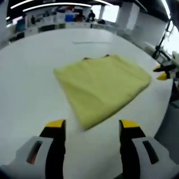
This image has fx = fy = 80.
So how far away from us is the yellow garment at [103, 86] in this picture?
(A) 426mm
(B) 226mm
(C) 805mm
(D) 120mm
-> (B)
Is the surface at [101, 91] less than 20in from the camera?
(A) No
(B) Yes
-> (B)
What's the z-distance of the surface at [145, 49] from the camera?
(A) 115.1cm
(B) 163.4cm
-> (B)
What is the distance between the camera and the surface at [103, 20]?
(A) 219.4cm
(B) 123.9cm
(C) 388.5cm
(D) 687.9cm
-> (A)
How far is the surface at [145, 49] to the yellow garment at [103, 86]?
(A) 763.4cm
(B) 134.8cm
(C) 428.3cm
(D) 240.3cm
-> (D)
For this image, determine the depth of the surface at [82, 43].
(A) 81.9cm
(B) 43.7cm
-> (B)
